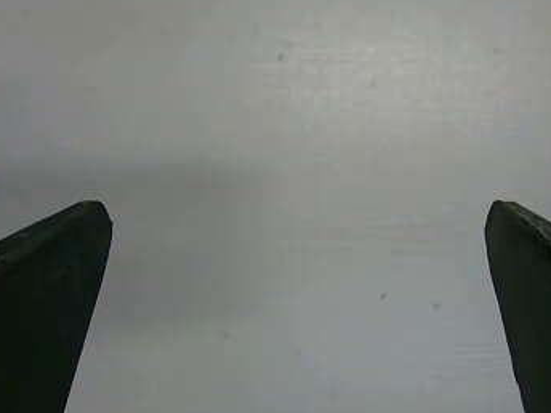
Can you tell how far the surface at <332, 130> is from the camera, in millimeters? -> 316 mm
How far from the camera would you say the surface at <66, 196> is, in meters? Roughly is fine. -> 0.30 m
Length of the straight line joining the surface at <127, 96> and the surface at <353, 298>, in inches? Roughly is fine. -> 6 in
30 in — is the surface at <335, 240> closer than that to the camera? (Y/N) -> Y
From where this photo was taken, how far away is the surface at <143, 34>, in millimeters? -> 294 mm
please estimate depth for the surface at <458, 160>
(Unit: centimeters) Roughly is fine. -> 33 cm
